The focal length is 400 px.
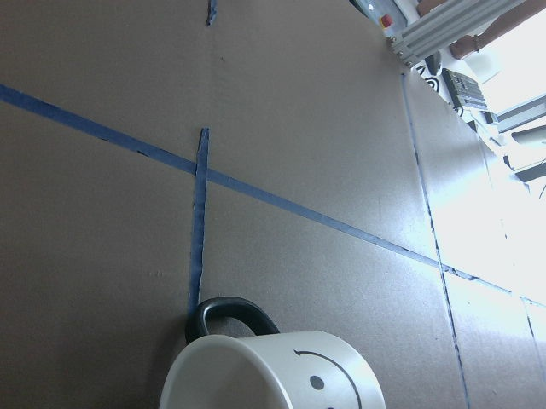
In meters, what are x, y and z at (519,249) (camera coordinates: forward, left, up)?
(0.907, -0.567, -0.099)

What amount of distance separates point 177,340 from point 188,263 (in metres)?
0.048

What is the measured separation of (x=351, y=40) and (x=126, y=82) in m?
0.402

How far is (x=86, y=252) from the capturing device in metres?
0.216

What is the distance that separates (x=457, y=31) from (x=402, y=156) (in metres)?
0.246

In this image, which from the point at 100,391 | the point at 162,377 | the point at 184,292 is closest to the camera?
the point at 100,391

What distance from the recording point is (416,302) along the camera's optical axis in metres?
0.470

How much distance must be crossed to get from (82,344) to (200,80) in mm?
215

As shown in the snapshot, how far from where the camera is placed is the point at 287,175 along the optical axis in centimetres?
36.6

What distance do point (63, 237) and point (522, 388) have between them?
28.62 inches

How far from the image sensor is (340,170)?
0.439m

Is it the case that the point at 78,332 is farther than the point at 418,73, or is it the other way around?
the point at 418,73

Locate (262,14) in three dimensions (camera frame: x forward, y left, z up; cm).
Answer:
(42.3, 1.1, 20.5)

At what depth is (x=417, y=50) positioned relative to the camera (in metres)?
0.682

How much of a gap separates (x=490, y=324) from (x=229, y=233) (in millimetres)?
527

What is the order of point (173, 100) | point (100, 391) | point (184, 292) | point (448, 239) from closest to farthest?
point (100, 391)
point (184, 292)
point (173, 100)
point (448, 239)

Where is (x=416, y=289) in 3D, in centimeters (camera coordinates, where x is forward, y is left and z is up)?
(48.0, -17.4, -10.1)

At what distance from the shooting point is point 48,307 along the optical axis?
7.66 inches

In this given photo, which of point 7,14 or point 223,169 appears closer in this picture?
point 7,14

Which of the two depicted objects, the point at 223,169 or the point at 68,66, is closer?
the point at 68,66

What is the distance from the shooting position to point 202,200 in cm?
28.5

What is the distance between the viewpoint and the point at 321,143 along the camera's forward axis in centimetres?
42.7

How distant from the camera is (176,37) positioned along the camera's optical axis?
31.8cm
